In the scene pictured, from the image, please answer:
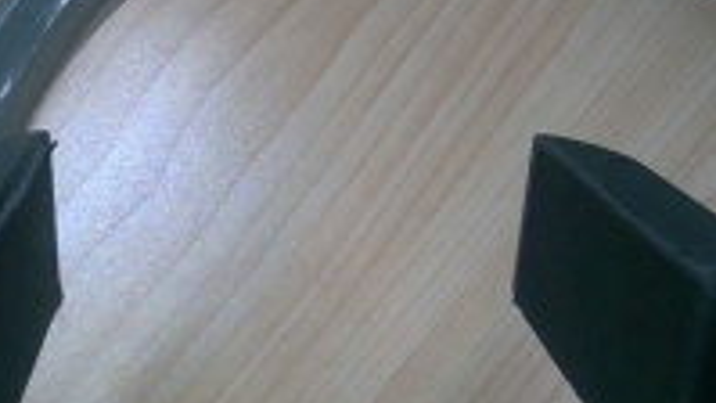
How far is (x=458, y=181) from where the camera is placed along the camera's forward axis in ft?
0.658

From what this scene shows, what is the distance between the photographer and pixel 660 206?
8.9cm

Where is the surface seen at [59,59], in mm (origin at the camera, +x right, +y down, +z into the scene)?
(-74, -35, 183)

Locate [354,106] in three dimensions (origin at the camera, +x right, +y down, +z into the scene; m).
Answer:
(-0.002, -0.024, 0.200)

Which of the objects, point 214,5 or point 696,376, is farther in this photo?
point 214,5

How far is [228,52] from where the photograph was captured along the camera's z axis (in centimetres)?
19.6

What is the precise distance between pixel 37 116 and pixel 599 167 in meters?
0.135

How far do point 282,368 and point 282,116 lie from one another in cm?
6.1

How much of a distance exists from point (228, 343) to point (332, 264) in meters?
0.031

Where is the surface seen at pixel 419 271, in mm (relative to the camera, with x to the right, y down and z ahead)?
(14, 16, 192)

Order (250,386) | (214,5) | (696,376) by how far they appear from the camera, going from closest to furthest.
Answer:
1. (696,376)
2. (250,386)
3. (214,5)

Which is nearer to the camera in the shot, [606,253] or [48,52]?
[606,253]

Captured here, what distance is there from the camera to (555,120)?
212mm

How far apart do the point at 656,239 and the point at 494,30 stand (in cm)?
14.2

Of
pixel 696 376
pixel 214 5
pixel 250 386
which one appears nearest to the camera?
pixel 696 376

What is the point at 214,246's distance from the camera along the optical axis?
0.597 feet

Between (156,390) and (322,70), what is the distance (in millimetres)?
89

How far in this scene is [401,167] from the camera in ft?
0.651

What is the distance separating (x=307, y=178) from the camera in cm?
19.2

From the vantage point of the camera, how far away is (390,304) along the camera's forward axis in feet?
0.617

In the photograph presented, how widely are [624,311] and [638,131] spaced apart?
0.138m

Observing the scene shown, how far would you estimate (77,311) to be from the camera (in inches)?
6.71

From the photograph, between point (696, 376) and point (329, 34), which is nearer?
point (696, 376)
